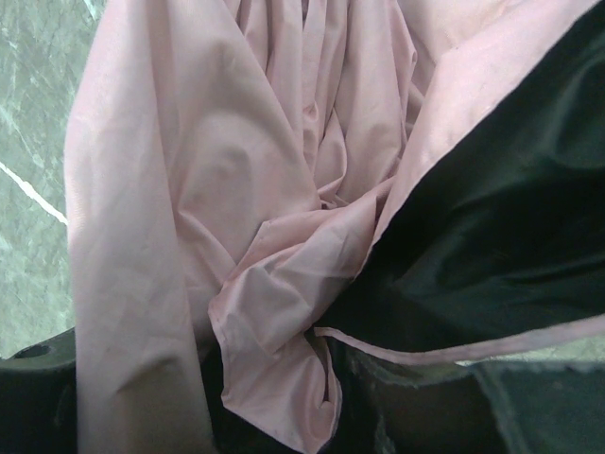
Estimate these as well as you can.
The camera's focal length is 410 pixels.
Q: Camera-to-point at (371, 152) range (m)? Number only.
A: 0.144
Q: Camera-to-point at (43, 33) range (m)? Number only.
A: 0.171
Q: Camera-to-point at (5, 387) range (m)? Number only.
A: 0.031
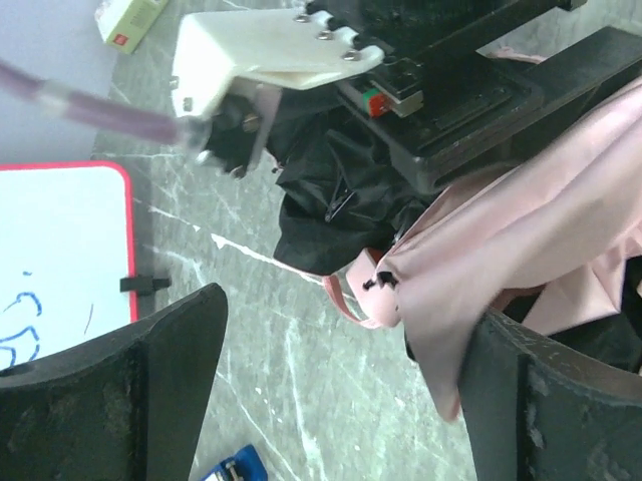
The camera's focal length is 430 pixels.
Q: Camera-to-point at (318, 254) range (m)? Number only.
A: 0.274
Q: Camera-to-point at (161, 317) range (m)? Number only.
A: 0.113
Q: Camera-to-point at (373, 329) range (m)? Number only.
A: 0.292
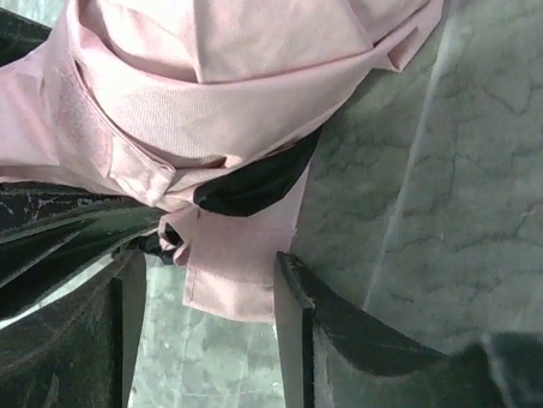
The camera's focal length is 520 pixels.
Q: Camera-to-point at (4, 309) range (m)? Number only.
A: 0.160
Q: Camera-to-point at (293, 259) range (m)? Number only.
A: 0.136
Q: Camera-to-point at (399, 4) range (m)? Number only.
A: 0.088
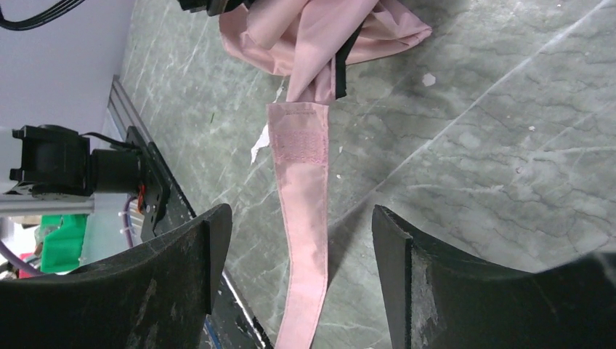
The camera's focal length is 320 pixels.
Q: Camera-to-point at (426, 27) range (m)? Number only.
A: 0.162
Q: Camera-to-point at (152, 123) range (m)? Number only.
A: 0.473
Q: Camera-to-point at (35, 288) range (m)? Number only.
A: 0.045
